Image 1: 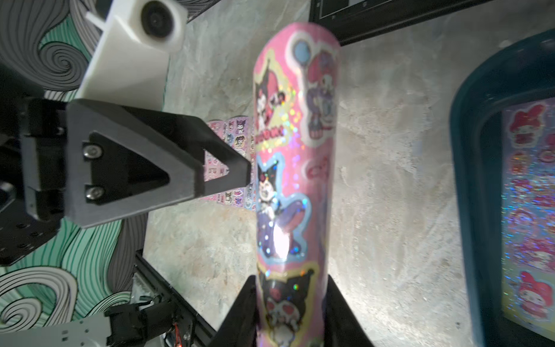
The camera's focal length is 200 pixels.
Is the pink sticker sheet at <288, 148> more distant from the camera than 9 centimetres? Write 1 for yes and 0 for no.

0

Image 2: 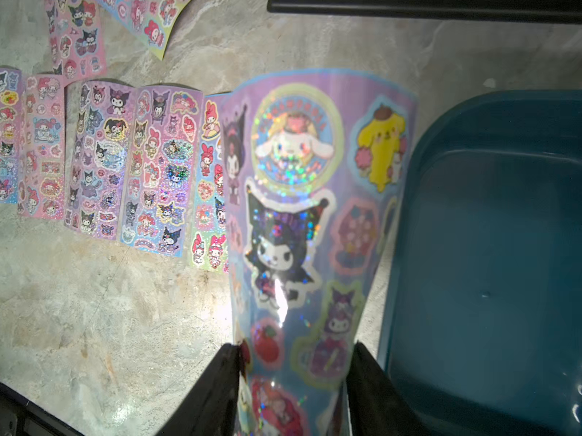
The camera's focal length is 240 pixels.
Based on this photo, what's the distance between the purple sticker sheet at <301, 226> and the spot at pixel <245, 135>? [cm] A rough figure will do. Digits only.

3

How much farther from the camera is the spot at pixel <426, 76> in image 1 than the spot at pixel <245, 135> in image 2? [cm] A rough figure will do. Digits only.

15

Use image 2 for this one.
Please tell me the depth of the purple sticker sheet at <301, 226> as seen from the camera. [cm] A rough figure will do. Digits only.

7

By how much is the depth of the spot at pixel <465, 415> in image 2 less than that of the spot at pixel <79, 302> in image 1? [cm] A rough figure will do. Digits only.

44

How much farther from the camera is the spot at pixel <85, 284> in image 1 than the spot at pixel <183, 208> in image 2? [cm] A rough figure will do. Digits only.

38

